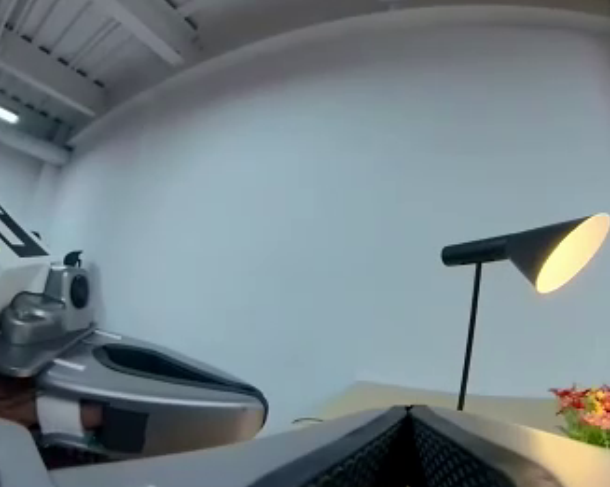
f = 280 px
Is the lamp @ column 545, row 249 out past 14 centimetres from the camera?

Yes.

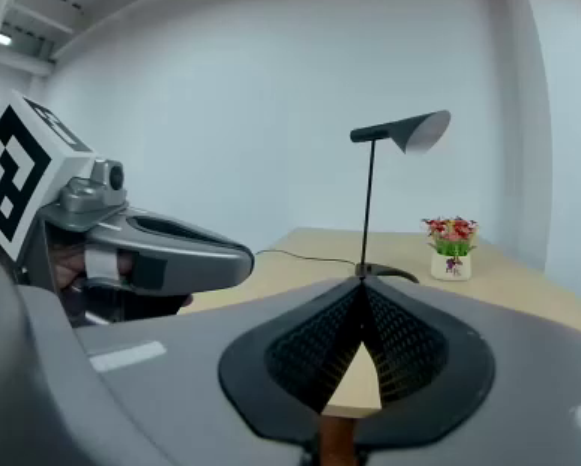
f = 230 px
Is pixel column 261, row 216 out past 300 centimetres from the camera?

No.

